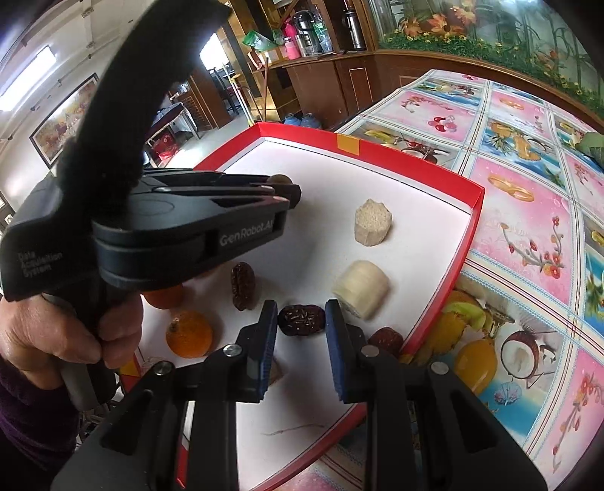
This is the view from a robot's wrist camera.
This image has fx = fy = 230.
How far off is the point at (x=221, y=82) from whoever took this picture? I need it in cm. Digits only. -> 285.0
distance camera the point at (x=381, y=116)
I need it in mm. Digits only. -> 257
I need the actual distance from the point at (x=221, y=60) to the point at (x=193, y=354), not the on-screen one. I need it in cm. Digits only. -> 412.4
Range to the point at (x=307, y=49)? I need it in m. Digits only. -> 1.153
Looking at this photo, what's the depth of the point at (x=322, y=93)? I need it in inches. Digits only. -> 48.9
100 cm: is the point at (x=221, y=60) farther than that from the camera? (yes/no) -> yes
